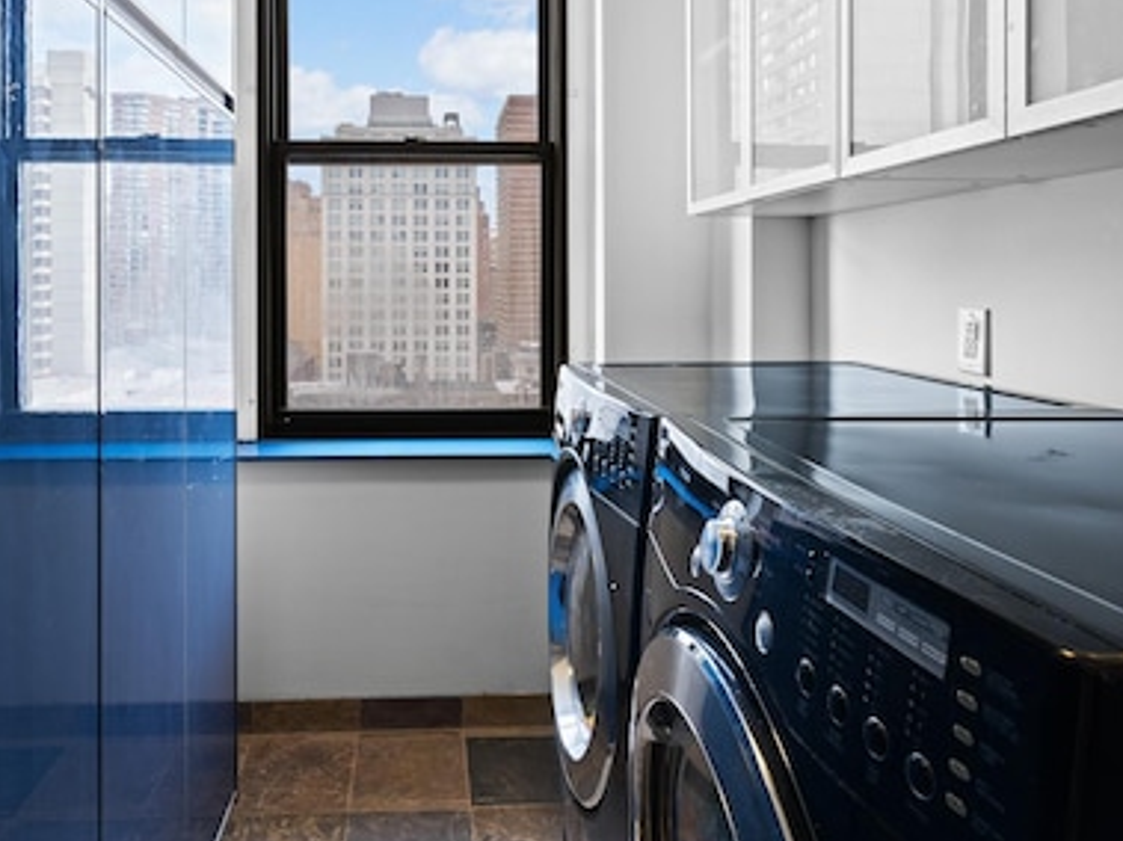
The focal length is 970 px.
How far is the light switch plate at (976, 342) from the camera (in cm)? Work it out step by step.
Endpoints: (973, 307), (973, 376)
Actual span ~ 12.0 cm
Span in the image = 376 - 307 = 69 px
Distance from the camera = focal length * actual span / span in the image = 970 * 12.0 / 69 = 168.7 cm
